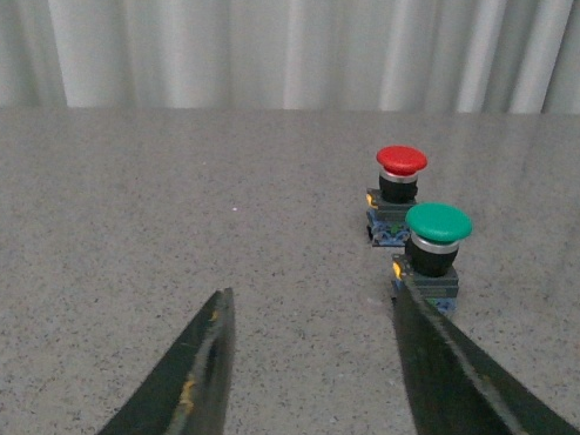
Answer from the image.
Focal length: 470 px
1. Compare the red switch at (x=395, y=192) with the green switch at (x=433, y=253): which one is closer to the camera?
The green switch is nearer the lens.
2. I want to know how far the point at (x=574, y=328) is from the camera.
Close to 0.317 metres.
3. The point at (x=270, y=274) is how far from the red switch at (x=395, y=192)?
Around 0.113 metres.
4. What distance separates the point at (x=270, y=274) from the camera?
Somewhere near 0.350 metres.
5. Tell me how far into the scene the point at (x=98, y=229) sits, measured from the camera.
That's 0.390 metres.
